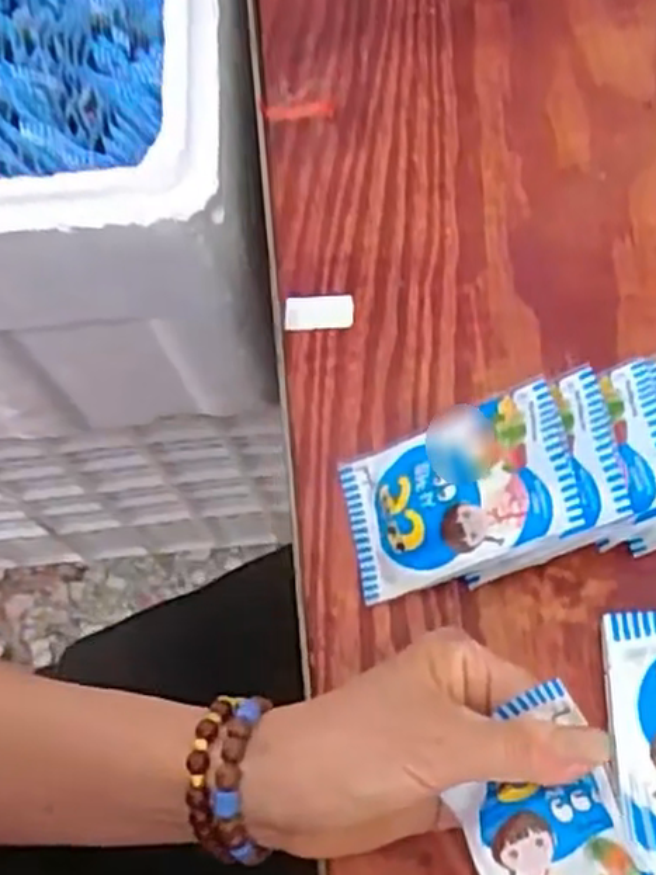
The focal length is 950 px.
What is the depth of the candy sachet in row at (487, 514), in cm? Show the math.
Edges: (353, 542), (569, 449)
Actual size ≈ 10.0 cm
Size in pixels = √((569 − 353)² + (542 − 449)²) = 235 px
Distance from the camera = focal length × actual size ÷ size in pixels = 950 × 10.0 ÷ 235 = 40.4 cm
